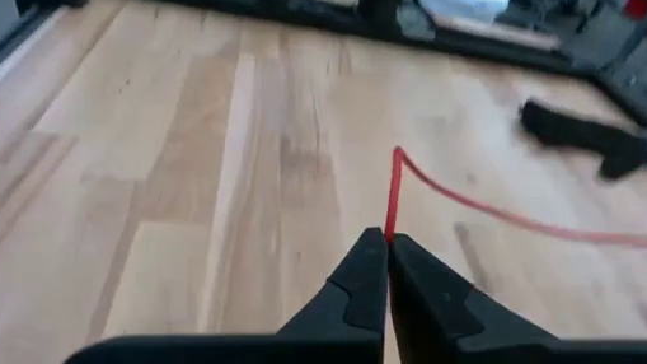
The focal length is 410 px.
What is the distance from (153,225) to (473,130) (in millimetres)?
330

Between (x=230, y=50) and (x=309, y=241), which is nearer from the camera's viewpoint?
(x=309, y=241)

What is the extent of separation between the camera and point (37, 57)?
37.0cm

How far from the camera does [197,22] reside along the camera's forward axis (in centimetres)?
48.6

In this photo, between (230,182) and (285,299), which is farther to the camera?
(230,182)

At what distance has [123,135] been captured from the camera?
319 millimetres

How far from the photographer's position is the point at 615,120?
0.544 m

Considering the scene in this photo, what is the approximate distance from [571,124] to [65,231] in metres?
0.502

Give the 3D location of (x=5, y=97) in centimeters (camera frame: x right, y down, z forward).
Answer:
(-24.1, -6.4, 32.5)

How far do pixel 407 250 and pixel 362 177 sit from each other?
249 millimetres

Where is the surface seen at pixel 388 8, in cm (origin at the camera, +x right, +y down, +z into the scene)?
(8.6, -22.9, 53.4)

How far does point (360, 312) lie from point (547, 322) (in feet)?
0.851

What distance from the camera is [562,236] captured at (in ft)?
1.100

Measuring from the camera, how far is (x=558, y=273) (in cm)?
30.2

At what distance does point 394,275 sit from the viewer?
8.9 cm

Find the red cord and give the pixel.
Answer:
[500,217]

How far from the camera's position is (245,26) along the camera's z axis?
50.5 centimetres

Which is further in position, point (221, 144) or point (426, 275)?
point (221, 144)
